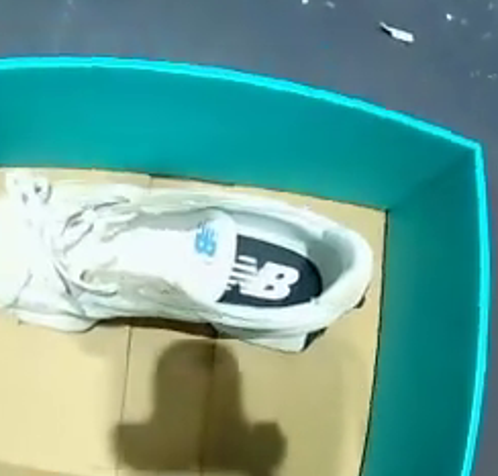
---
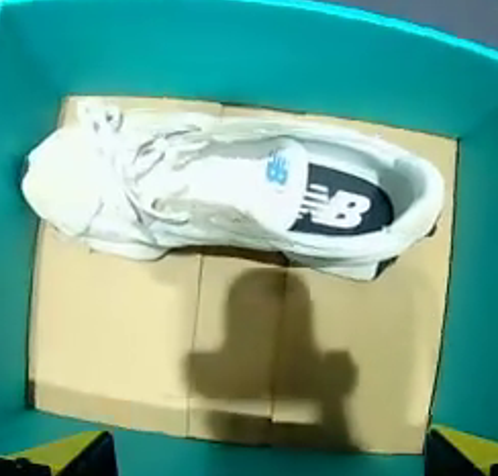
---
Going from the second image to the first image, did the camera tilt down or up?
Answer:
Up.
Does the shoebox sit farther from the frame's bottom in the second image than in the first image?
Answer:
Yes.
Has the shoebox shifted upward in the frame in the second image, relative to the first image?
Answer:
Yes.
